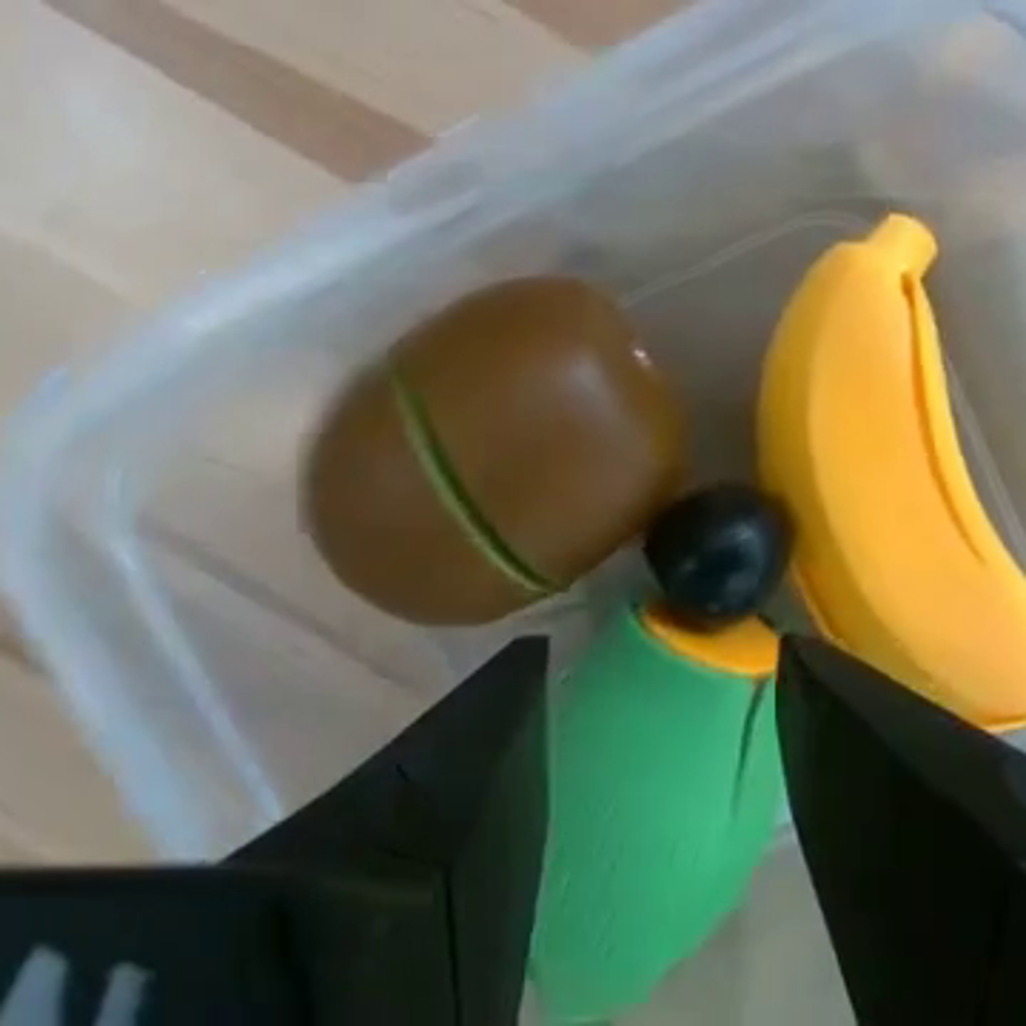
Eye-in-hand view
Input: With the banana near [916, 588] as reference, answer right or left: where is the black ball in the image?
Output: left
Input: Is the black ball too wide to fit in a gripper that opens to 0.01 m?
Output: yes
